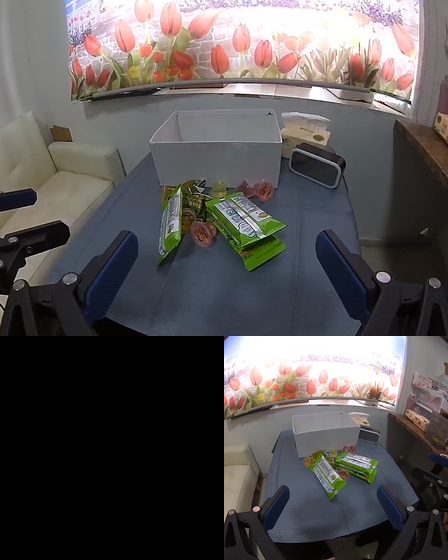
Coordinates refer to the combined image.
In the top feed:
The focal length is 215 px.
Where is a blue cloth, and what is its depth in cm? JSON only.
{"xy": [229, 306], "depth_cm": 26.9}
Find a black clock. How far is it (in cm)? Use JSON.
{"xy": [318, 168], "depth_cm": 47.1}
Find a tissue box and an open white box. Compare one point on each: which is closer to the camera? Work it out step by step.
Tissue box: pixel (305, 135), depth ≈ 52.9 cm
Open white box: pixel (217, 153), depth ≈ 44.6 cm
Depths: 44.6 < 52.9
Answer: open white box
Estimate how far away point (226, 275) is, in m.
0.31
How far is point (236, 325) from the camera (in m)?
0.24
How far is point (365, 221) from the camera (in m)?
0.86
